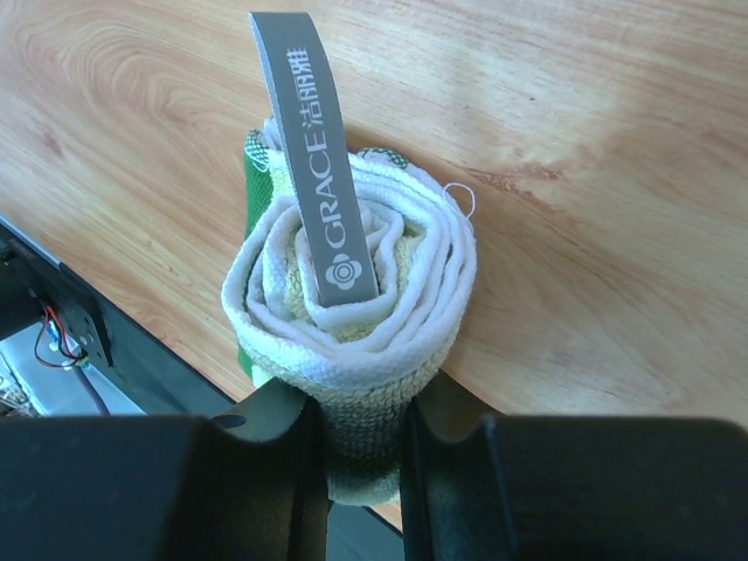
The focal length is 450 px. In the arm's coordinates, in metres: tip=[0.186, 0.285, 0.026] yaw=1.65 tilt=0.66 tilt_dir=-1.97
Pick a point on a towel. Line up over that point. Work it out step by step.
Towel: at (362, 357)
Going straight down, the gripper lands at: (389, 318)
Error right in the picture ≈ 0.028 m (as if seen from straight overhead; perspective puts the point's pixel left of the landing spot)
Error up in the picture ≈ 0.037 m (as if seen from straight overhead; perspective puts the point's pixel below the landing spot)
Picture right, in the arm's axes = (cos(yaw), sin(yaw)) = (cos(1.65), sin(1.65)) = (-0.079, 0.997)
Picture up, in the arm's axes = (-sin(yaw), cos(yaw)) = (-0.997, -0.079)
Move = error right · picture right + error up · picture up = 0.028 · (-0.079, 0.997) + 0.037 · (-0.997, -0.079) = (-0.039, 0.025) m
Goal = tip + move = (0.186, 0.285) + (-0.039, 0.025) = (0.147, 0.310) m
Length of the move = √((-0.039)² + 0.025²) = 0.046 m
Lined up before moving (within 0.02 m)? 0.046 ≥ 0.02, so no
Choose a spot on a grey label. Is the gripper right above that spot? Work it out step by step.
Grey label: at (297, 73)
Going straight down, the gripper lands at: (389, 318)
Error right in the picture ≈ 0.002 m
Error up in the picture ≈ 0.084 m
Picture right, in the arm's axes = (cos(yaw), sin(yaw)) = (cos(1.65), sin(1.65)) = (-0.079, 0.997)
Picture up, in the arm's axes = (-sin(yaw), cos(yaw)) = (-0.997, -0.079)
Move = error right · picture right + error up · picture up = 0.002 · (-0.079, 0.997) + 0.084 · (-0.997, -0.079) = (-0.084, -0.005) m
Goal = tip + move = (0.186, 0.285) + (-0.084, -0.005) = (0.102, 0.280) m
Length of the move = √((-0.084)² + (-0.005)²) = 0.084 m
Lined up (within 0.02 m)? 0.084 ≥ 0.02, so no
